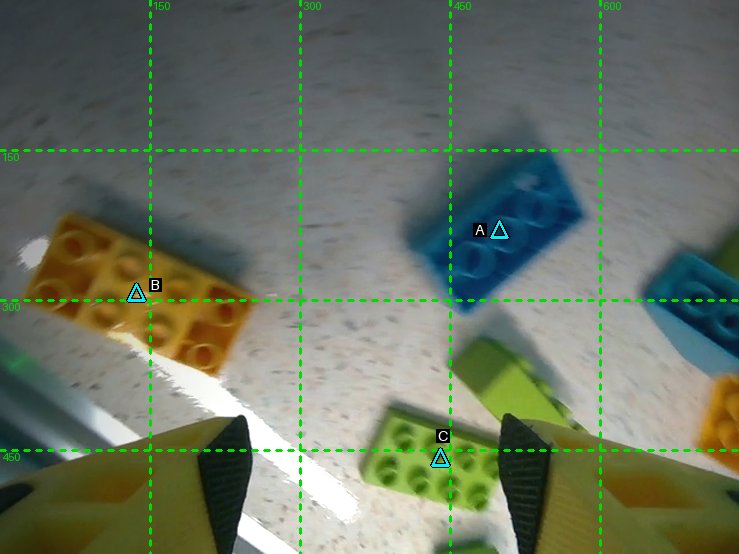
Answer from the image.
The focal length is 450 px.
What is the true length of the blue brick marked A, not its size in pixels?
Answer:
Estimated 62 mm.
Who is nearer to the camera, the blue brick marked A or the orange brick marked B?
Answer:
Going with the orange brick.
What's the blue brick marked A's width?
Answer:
That'd be about 37 mm.
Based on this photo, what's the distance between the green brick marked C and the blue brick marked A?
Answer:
Approximately 100 mm.
